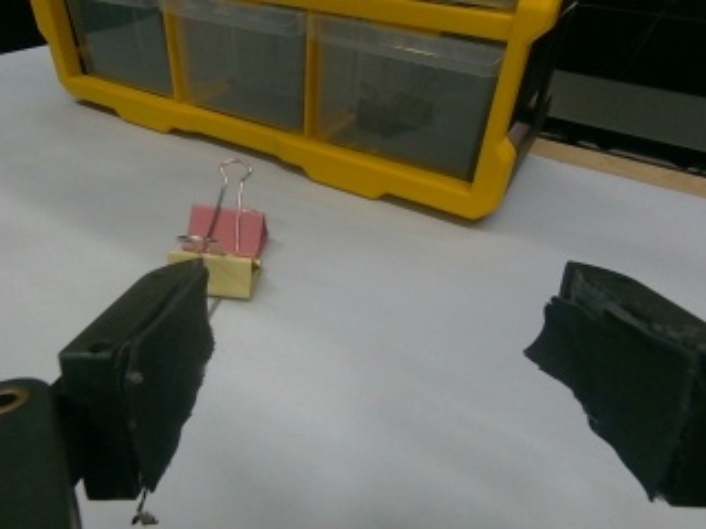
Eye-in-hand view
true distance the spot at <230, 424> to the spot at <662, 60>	1.584 m
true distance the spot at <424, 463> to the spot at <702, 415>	0.123 m
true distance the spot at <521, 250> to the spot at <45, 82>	0.474 m
